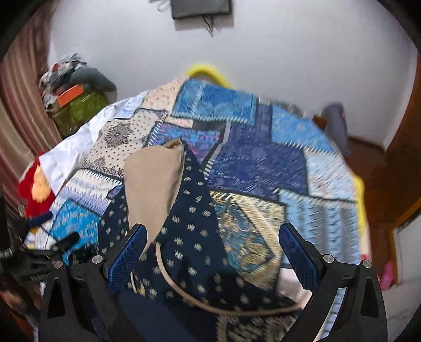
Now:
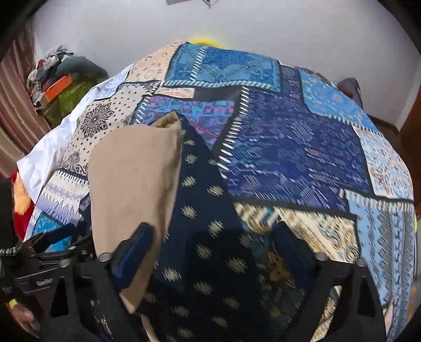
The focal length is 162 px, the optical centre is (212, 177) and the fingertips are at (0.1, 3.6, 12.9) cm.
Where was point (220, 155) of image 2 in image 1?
[205, 168]
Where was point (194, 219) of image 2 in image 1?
[188, 195]
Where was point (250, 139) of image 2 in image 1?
[223, 159]
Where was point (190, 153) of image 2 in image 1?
[188, 165]
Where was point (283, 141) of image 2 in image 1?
[242, 161]
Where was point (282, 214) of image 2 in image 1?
[234, 196]
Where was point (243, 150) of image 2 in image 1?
[218, 165]
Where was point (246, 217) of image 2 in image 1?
[214, 196]
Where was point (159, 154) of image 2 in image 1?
[171, 165]
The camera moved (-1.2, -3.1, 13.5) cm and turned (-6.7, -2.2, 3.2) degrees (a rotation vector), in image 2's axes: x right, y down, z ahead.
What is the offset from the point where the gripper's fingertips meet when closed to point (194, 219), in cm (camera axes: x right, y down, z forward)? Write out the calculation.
Same point in image 1: (188, 195)
Lens distortion: small
Corrected for the turn = (188, 195) rotated by (6.7, 2.2, -3.2) degrees = (195, 177)
Shift in y = 177 − 219 = -42 px
Pixels from centre = 177 − 177 = 0 px
Depth = (focal length × move down − pixels from centre × move ahead) / shift = (162 × (-3.1) − 0 × 13.5) / (-42) = (-502.2 − 0) / (-42) = -502.2 / (-42) = 12.0 cm
Right of the camera = (x − centre x) × depth / focal length = (194 − 212) × 12.0 / 162 = -1.3 cm
Down from the camera = (y − centre y) × depth / focal length = (219 − 177) × 12.0 / 162 = 3.1 cm
From the fingertips = (right, down, depth) − fingertips = (-1.3, 3.1, 12.0) − (0.1, 3.6, 12.9) = (-1.4, -0.5, -0.9) cm
Between the fingers? yes
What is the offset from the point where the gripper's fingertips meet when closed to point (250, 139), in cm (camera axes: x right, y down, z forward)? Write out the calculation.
Same point in image 1: (223, 159)
Lens distortion: too large to triangulate
Estimated depth ≈ 18.6 cm
Right of the camera ≈ 4.6 cm
Down from the camera ≈ -4.6 cm
From the fingertips = (right, down, depth) − fingertips = (4.6, -4.6, 18.6) − (0.1, 3.6, 12.9) = (4.5, -8.2, 5.7) cm
Between the fingers? no
